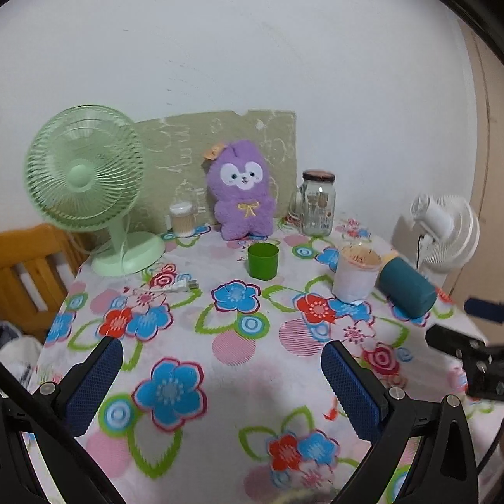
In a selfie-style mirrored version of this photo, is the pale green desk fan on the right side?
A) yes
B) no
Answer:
A) yes
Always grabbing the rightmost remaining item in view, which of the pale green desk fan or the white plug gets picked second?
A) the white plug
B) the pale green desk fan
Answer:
B) the pale green desk fan
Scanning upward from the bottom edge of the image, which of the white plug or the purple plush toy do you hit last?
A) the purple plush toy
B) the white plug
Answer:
A) the purple plush toy
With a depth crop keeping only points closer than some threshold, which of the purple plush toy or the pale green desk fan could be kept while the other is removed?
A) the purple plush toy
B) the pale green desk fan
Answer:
B) the pale green desk fan
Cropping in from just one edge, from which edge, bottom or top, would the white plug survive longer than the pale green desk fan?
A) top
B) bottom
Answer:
A) top
